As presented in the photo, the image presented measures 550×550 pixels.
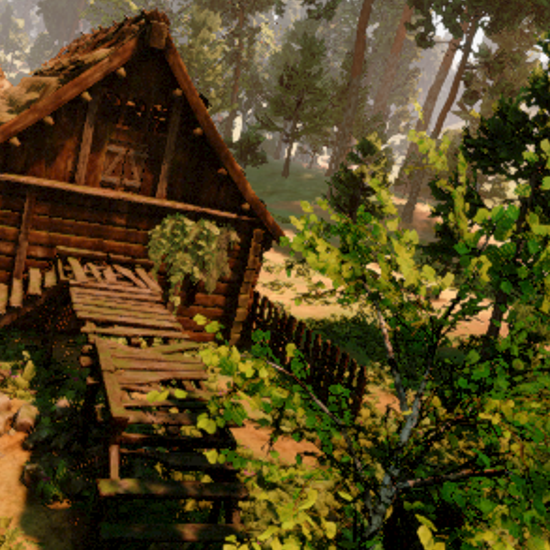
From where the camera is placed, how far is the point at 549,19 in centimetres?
3570

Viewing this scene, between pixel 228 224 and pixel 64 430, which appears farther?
pixel 228 224

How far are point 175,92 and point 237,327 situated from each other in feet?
21.3

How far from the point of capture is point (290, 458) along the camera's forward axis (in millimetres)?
10576

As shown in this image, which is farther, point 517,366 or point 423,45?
point 423,45

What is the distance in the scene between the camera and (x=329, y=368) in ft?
45.1

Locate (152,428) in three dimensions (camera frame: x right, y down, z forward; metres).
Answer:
(-2.16, 2.62, 10.29)

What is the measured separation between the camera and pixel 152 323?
10685 mm

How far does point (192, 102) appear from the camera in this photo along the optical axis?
46.7ft

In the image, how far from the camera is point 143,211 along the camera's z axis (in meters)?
14.7

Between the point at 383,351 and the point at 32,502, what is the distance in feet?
37.5

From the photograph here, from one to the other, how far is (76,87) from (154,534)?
10.1 metres

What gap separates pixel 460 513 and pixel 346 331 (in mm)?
14891

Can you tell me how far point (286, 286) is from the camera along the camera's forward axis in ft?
73.9

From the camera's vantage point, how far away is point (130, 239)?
14821 millimetres

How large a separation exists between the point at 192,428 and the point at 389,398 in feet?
18.5

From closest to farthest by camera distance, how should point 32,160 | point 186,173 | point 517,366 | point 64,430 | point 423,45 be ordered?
point 517,366, point 64,430, point 32,160, point 186,173, point 423,45

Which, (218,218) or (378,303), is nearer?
(378,303)

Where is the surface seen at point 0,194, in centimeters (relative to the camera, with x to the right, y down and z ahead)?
(-636, -189, 1312)

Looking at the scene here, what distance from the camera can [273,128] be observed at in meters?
49.4

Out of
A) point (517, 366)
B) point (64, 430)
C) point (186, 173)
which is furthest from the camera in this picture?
point (186, 173)

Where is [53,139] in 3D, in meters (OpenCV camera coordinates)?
(-5.30, -3.23, 13.57)

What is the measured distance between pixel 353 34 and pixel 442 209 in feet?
213
